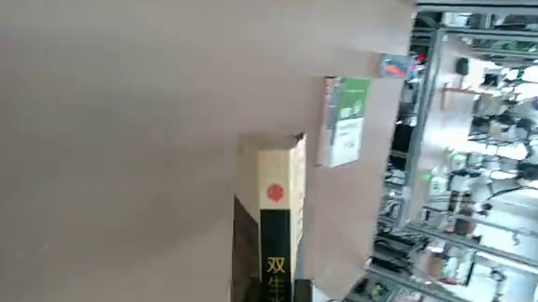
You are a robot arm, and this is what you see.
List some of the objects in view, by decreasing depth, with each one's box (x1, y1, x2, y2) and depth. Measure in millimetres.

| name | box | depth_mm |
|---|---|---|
| metal frame | [398, 28, 445, 224] | 2094 |
| green and white book | [319, 77, 370, 167] | 976 |

